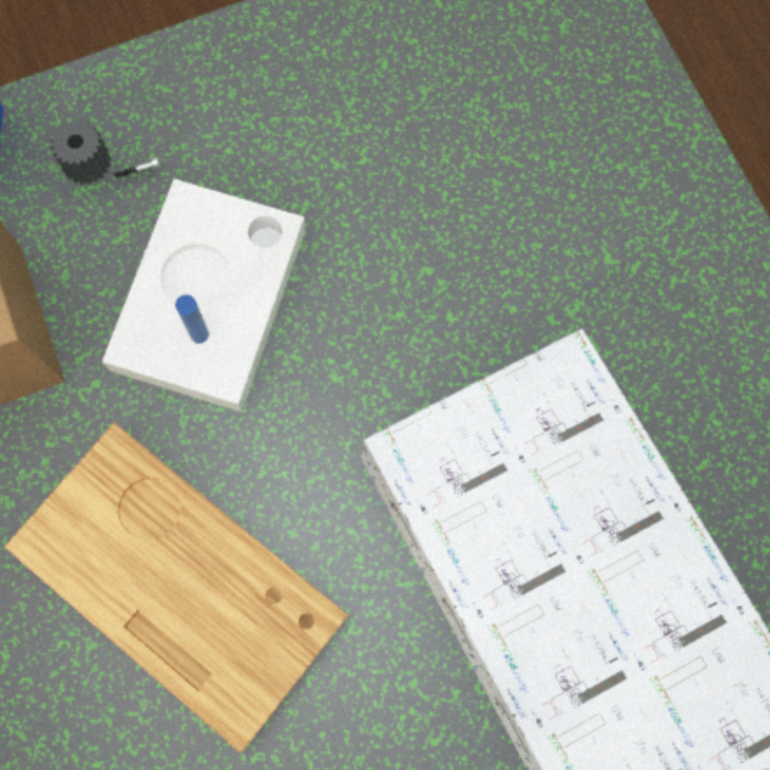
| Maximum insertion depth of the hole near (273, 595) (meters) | 0.006 m |
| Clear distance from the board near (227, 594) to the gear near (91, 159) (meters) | 0.145 m |
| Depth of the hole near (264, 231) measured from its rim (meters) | 0.016 m |
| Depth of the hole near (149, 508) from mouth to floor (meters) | 0.003 m |
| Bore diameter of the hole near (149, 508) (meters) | 0.031 m |
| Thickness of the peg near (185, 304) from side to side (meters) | 0.011 m |
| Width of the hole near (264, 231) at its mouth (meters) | 0.019 m |
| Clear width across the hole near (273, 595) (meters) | 0.008 m |
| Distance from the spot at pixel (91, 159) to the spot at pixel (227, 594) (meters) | 0.247 m |
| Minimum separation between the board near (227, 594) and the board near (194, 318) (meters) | 0.029 m |
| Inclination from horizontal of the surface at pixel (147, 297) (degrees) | 0° |
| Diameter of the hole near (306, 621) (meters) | 0.008 m |
